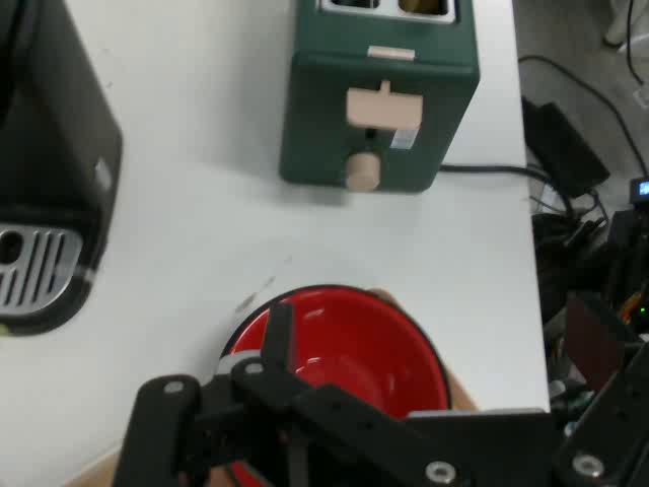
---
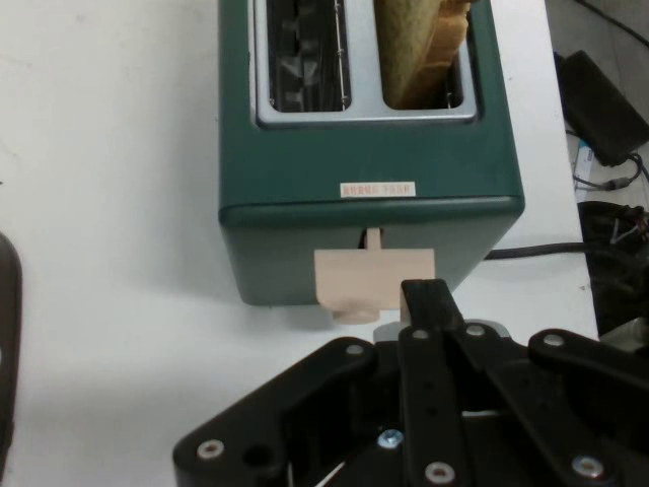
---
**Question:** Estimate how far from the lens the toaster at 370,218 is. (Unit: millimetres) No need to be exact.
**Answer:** ~246 millimetres

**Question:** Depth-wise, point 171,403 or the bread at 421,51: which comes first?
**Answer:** the bread at 421,51

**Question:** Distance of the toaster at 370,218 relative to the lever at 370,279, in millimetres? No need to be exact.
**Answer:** ~25 millimetres

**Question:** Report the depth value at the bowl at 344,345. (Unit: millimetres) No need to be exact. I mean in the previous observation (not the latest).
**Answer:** ~450 millimetres

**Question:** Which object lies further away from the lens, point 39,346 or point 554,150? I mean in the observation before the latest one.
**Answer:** point 554,150

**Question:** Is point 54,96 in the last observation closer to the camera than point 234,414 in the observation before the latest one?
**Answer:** nope

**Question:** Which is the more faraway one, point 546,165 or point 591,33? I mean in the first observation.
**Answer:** point 591,33

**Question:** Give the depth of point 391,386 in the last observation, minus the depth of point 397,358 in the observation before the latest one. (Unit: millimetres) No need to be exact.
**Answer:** -294 millimetres

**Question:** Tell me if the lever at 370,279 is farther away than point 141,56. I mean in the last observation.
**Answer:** nope

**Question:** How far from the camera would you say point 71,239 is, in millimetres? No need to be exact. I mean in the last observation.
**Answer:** ~396 millimetres

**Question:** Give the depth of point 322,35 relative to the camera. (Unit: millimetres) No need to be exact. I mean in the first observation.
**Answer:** ~397 millimetres

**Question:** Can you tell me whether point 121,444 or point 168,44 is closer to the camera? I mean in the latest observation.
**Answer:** point 121,444

